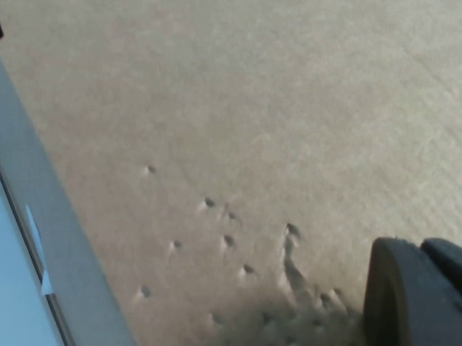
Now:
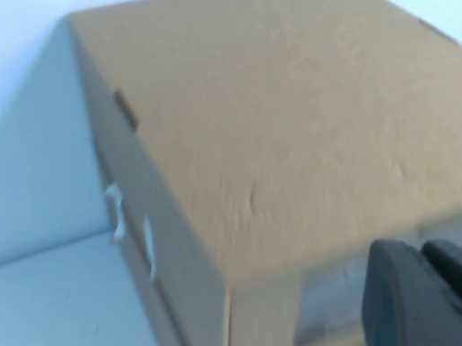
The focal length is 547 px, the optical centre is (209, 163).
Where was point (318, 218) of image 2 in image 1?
hidden
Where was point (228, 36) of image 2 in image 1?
out of view
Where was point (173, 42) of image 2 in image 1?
out of view
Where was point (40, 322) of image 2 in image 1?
out of view
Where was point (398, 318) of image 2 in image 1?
on the gripper
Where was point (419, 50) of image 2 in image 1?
out of view
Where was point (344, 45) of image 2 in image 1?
out of view
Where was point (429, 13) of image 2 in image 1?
out of view
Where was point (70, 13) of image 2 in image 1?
out of view
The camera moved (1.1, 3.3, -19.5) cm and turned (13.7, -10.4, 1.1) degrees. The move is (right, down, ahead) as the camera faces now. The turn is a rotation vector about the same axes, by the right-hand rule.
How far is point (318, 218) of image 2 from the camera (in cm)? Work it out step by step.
Match in image 1: hidden, so can't triangulate
Depth ≈ 32.7 cm
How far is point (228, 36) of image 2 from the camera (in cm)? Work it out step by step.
Match in image 1: out of view, so can't triangulate
Depth ≈ 50.3 cm
